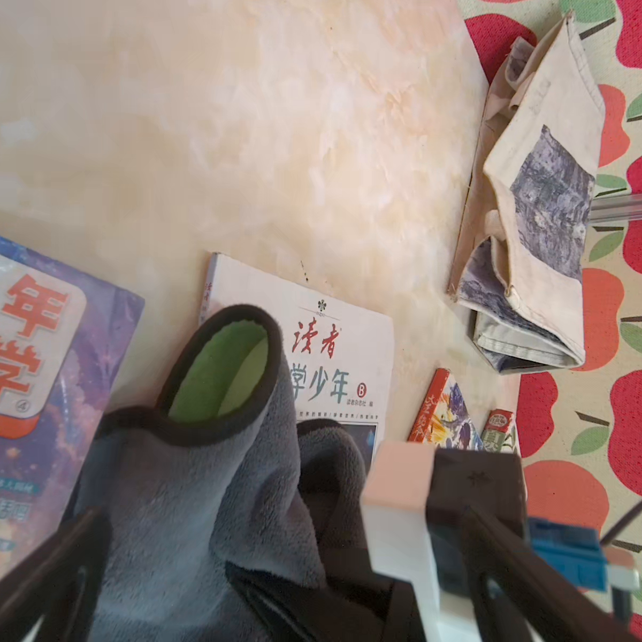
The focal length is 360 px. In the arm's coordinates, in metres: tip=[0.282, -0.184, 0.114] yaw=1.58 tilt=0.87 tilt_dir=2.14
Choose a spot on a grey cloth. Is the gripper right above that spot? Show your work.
Grey cloth: at (203, 506)
Where the gripper would land: (131, 425)
Offset right in the image ≈ 0.010 m
Offset up in the image ≈ -0.023 m
Image right, in the arm's axes = (cos(yaw), sin(yaw)) = (cos(1.58), sin(1.58)) = (-0.009, 1.000)
Image up, in the arm's axes = (-sin(yaw), cos(yaw)) = (-1.000, -0.009)
Move = offset right · image right + offset up · image up = 0.010 · (-0.009, 1.000) + (-0.023) · (-1.000, -0.009) = (0.023, 0.010) m
Target = tip + move = (0.282, -0.184) + (0.023, 0.010) = (0.305, -0.174) m
Distance to move = √(0.023² + 0.010²) = 0.025 m
Lined up (within 0.02 m)? 0.025 ≥ 0.02, so no
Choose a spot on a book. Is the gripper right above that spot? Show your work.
Book: at (338, 337)
Where the gripper would land: (131, 425)
Offset right in the image ≈ 0.154 m
Offset up in the image ≈ 0.026 m
Image right, in the arm's axes = (cos(yaw), sin(yaw)) = (cos(1.58), sin(1.58)) = (-0.009, 1.000)
Image up, in the arm's axes = (-sin(yaw), cos(yaw)) = (-1.000, -0.009)
Move = offset right · image right + offset up · image up = 0.154 · (-0.009, 1.000) + 0.026 · (-1.000, -0.009) = (-0.027, 0.154) m
Target = tip + move = (0.282, -0.184) + (-0.027, 0.154) = (0.255, -0.030) m
Distance to move = √((-0.027)² + 0.154²) = 0.156 m
Lined up (within 0.02 m)? 0.156 ≥ 0.02, so no
